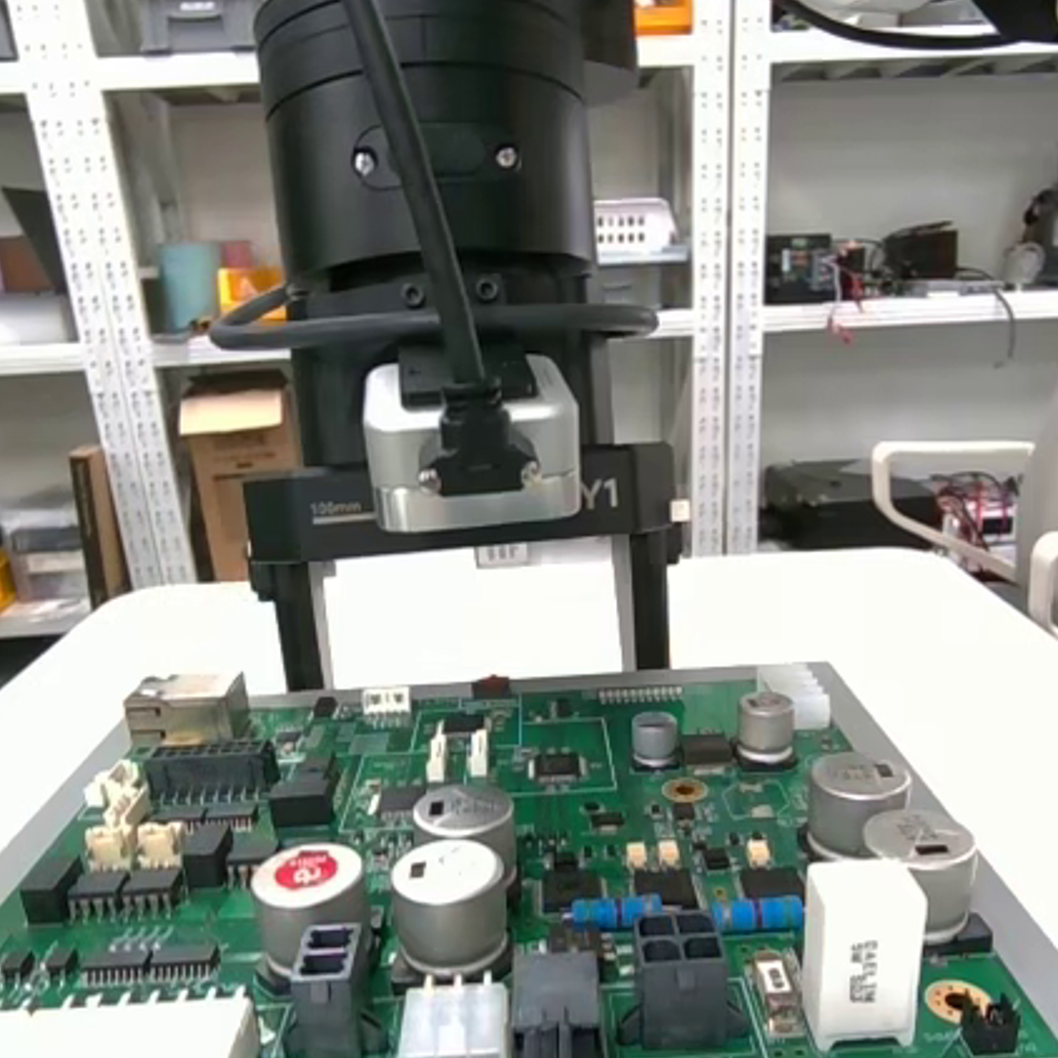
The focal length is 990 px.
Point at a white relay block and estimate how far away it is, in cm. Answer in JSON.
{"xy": [858, 953], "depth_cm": 13.5}
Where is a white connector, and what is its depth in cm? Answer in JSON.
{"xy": [450, 1039], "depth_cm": 13.4}
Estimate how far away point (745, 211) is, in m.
2.09
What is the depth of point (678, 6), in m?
2.04
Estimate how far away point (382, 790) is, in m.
0.22
